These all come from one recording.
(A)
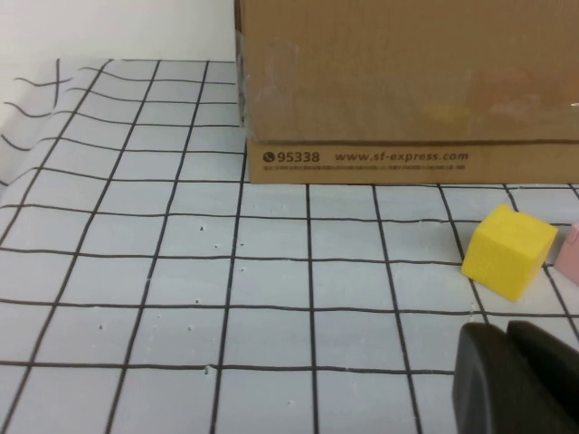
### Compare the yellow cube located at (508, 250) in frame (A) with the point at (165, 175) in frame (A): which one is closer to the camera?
The yellow cube located at (508, 250) in frame (A) is closest.

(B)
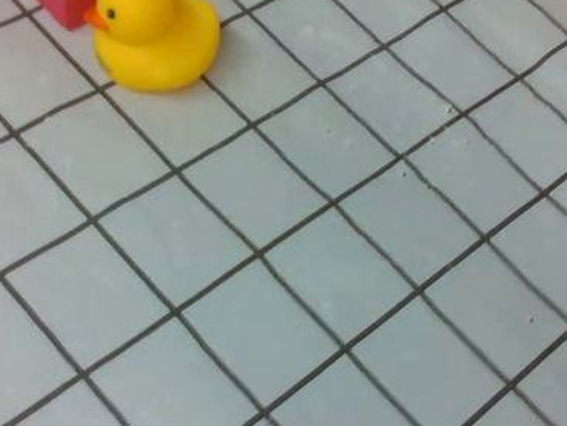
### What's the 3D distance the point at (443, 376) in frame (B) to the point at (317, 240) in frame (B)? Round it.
Roughly 7 cm in a straight line.

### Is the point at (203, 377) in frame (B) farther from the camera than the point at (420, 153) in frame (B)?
nope

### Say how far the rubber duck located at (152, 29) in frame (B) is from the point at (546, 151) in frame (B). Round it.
Around 17 cm, point to point.

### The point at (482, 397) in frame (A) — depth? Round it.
Around 9 cm.

